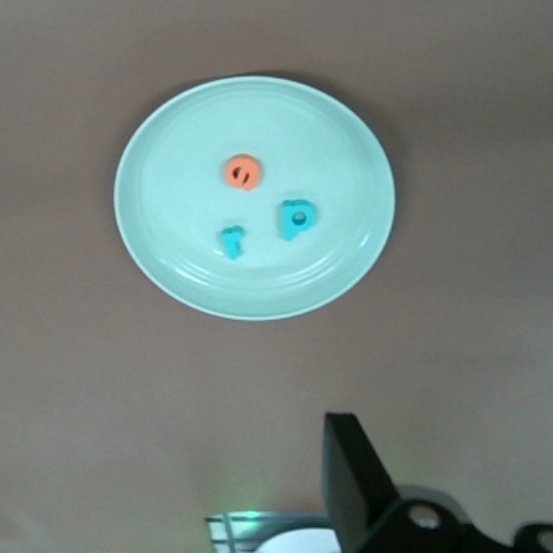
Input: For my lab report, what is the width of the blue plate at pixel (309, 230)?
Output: ~197 mm
